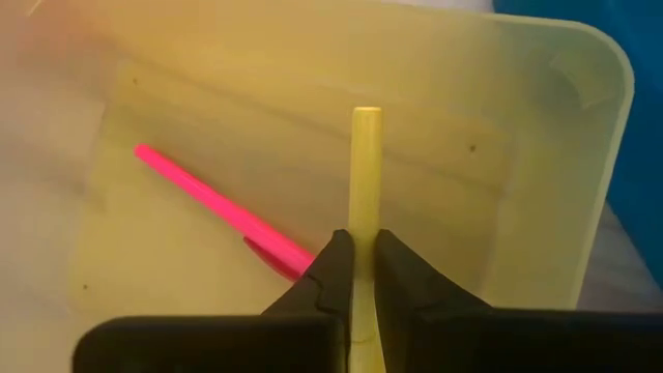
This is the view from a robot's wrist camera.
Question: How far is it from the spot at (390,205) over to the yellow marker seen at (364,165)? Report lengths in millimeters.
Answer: 73

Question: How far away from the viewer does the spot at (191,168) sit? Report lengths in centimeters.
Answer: 19.6

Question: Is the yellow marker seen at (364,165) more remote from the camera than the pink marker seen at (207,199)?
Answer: nope

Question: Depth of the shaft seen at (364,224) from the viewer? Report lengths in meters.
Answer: 0.101

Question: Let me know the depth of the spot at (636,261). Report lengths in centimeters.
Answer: 14.5

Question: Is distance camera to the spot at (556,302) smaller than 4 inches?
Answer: nope

